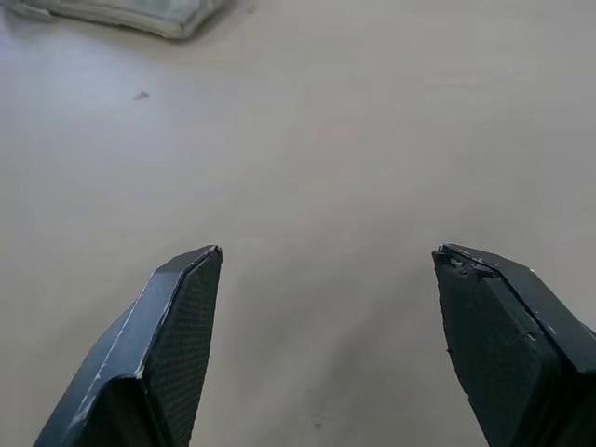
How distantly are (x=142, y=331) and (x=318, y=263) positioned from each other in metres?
0.075

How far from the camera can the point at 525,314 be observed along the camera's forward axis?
0.211 ft

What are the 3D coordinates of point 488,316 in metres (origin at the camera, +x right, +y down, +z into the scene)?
(0.038, 0.018, 0.071)

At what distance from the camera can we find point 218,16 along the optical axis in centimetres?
26.9

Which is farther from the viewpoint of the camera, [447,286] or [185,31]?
[185,31]

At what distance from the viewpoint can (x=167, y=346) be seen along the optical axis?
0.063 meters

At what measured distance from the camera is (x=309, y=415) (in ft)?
0.326

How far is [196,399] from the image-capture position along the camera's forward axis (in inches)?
3.02

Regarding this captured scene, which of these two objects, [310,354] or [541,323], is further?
[310,354]

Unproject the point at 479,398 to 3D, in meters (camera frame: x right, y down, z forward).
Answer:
(0.037, 0.035, 0.073)

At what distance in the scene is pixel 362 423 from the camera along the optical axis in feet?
0.312

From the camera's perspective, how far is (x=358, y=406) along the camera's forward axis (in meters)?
0.099

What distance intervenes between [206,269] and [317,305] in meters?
0.045

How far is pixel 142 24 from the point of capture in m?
0.252

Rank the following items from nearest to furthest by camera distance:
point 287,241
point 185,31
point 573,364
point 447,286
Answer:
point 573,364
point 447,286
point 287,241
point 185,31

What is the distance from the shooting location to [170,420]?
0.064 meters

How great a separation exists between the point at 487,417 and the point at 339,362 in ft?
0.147

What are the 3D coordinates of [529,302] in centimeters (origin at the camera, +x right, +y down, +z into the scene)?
(4.3, 1.4, 6.6)

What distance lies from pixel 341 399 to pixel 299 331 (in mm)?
23

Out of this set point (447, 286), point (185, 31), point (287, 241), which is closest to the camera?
point (447, 286)

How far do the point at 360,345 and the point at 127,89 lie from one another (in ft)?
0.670

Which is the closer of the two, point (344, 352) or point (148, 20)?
point (344, 352)
